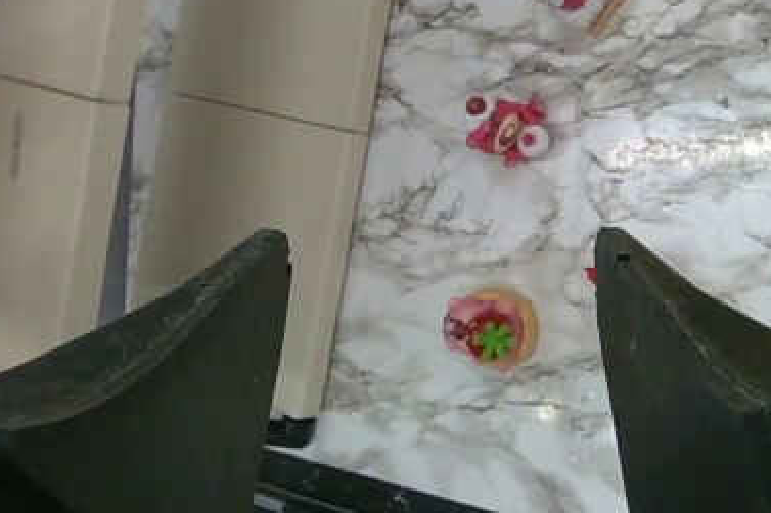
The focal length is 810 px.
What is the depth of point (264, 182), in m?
0.67
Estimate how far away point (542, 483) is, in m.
0.53
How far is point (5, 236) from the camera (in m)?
0.51
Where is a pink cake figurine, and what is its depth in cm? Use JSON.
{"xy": [510, 131], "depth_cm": 51.9}
